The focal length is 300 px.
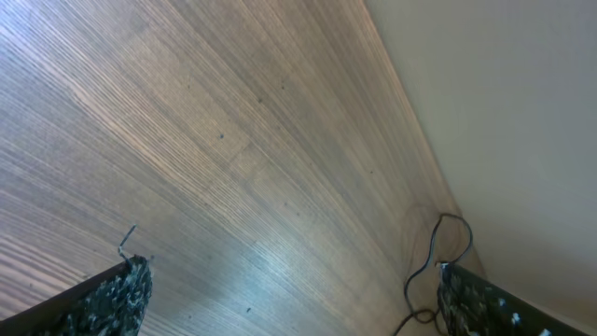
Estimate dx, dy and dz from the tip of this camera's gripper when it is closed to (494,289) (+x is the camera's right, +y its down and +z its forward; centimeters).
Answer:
(4.9, -0.4, -2.1)

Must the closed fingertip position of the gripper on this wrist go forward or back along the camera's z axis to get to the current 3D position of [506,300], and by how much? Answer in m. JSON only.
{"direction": "back", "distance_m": 0.026}

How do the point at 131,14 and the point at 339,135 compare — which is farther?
the point at 339,135

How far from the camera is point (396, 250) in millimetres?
617

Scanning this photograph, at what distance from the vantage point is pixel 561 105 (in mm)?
402

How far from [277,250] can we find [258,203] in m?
0.082

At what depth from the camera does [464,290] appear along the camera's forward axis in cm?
8.2

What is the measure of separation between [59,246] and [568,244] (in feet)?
2.735

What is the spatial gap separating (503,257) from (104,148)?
0.916 metres

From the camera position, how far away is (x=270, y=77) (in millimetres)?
386

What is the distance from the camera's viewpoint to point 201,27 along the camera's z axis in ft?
1.067

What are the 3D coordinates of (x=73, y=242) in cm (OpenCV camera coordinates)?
(-21.6, 7.0, 28.7)

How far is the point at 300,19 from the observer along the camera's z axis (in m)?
0.397

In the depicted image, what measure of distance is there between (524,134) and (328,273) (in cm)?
38.4

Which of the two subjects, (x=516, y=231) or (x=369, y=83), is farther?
(x=516, y=231)

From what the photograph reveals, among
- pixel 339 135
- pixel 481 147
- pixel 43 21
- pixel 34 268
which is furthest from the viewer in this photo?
pixel 481 147

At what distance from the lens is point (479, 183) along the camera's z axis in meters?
0.627

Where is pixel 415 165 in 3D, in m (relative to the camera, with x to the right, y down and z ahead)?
(0.235, -0.006, 0.610)

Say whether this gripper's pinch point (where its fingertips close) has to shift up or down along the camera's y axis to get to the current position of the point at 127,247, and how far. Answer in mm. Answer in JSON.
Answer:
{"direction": "down", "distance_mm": 49}

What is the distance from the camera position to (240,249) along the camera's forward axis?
39.8 cm

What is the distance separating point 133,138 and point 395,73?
1.404ft

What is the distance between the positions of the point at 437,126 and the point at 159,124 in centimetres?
48.8

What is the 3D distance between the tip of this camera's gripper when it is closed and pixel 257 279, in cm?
35.4

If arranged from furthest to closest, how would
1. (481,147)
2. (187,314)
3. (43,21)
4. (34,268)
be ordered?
(481,147) → (187,314) → (34,268) → (43,21)

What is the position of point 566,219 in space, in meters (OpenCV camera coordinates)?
(0.496, 0.094, 0.554)

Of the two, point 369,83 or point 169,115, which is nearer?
point 169,115

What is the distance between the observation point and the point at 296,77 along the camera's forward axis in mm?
408
